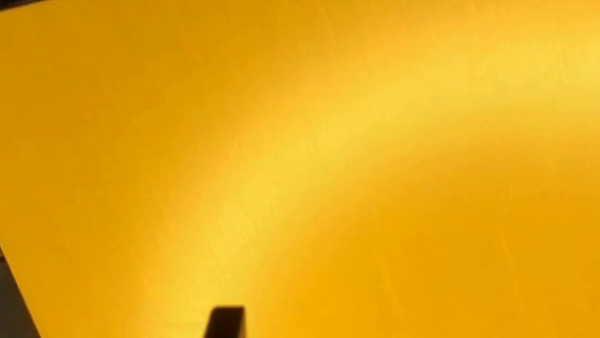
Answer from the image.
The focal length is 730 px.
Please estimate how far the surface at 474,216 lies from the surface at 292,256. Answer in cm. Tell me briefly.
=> approx 16.1 cm
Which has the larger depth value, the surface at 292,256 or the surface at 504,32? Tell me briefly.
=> Farther: the surface at 292,256
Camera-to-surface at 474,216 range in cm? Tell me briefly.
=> Roughly 60.8 cm.
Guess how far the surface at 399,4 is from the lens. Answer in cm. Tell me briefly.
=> Roughly 55.6 cm from the viewpoint.
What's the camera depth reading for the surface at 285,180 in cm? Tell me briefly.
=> It's roughly 61.6 cm from the lens.
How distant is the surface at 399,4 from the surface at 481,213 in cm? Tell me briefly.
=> Somewhere around 18.4 cm.
